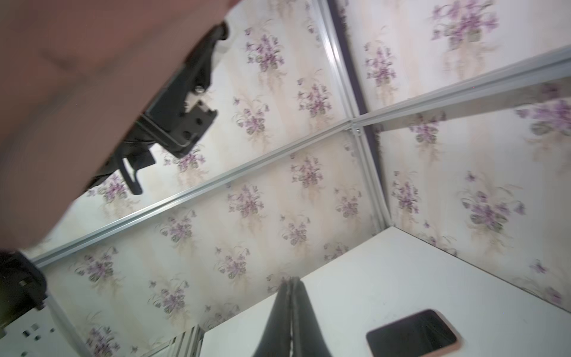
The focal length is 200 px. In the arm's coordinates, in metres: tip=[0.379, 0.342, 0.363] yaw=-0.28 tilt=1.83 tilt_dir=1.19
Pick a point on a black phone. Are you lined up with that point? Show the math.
Black phone: at (419, 335)
Where the gripper would land if lowered vertically: below the image
Gap right in the image ~ 0.133 m
Gap up in the image ~ 0.241 m
Image right, in the arm's axes = (cos(yaw), sin(yaw)) = (cos(-0.28), sin(-0.28)) = (0.961, -0.276)
Image up, in the arm's axes = (-sin(yaw), cos(yaw)) = (0.276, 0.961)
Move = gap right * image right + gap up * image up = 0.133 * (0.961, -0.276) + 0.241 * (0.276, 0.961) = (0.194, 0.195) m
Target = tip + move = (0.379, 0.342) + (0.194, 0.195) = (0.573, 0.537) m
Distance to move = sqrt(0.194**2 + 0.195**2) = 0.275 m
Lined up (within 0.02 m)? 0.275 >= 0.02, so no
